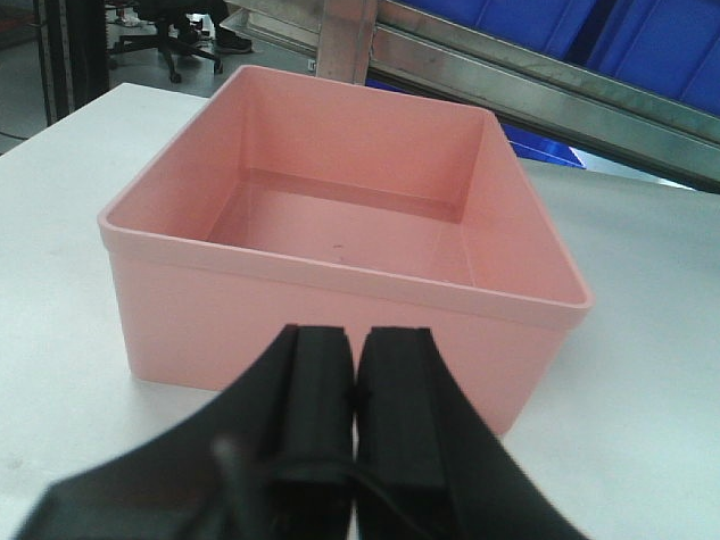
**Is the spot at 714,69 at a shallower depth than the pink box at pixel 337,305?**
nope

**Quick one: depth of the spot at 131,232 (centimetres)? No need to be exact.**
24 centimetres

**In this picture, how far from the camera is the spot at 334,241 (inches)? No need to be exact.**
18 inches

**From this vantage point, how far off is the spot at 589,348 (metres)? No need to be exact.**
0.41 metres

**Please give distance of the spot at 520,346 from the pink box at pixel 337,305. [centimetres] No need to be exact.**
9 centimetres

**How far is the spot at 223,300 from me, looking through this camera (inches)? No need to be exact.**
11 inches

